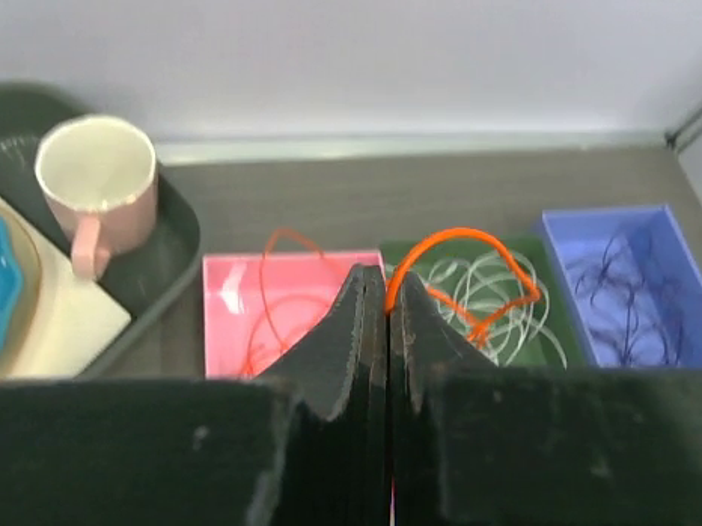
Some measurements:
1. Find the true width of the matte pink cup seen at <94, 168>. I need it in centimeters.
7.9 cm.
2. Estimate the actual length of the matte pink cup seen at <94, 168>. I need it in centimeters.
11.3 cm.
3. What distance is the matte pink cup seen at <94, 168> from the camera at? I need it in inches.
19.2 in.
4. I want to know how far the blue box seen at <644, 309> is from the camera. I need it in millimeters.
662 mm.
